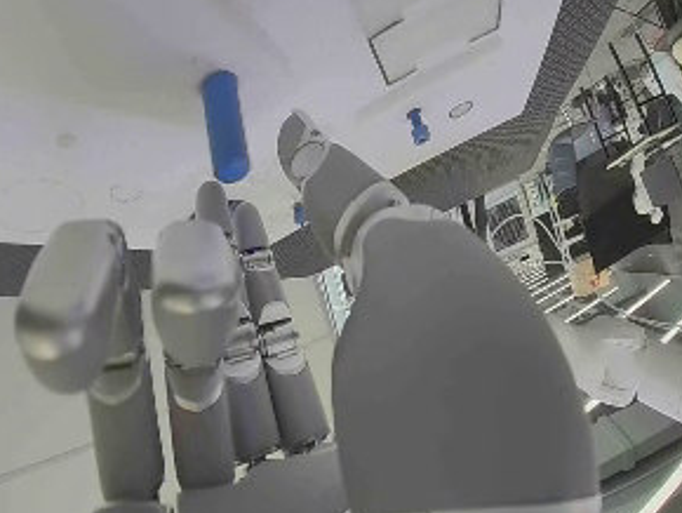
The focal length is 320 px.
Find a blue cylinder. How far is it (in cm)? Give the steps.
Location: (219, 92)
Edges: (216, 71), (234, 183)
Apparent span = sqrt((234 - 216)**2 + (183 - 71)**2) = 113 px
Real span ~ 4.3 cm
Distance from the camera = focal length * real span / apparent span = 320 * 4.3 / 113 = 12.2 cm
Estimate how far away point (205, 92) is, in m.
0.123
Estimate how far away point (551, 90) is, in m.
0.281
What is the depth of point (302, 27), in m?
0.131
